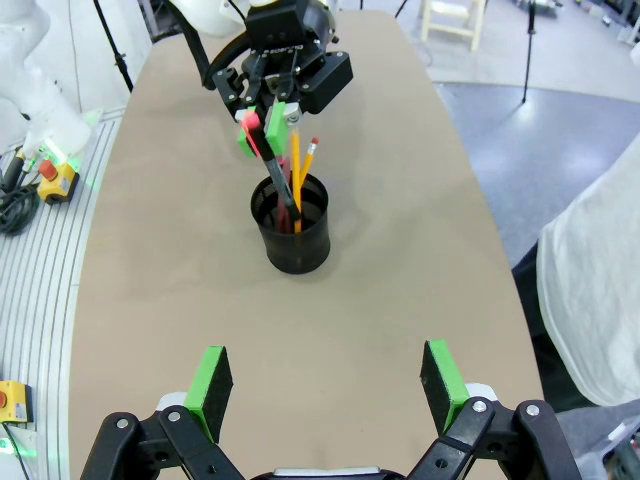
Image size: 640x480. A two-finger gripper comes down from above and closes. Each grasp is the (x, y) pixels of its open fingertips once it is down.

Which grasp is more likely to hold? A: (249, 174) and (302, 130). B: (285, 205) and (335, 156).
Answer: A

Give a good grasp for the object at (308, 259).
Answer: [[231, 148], [301, 134]]

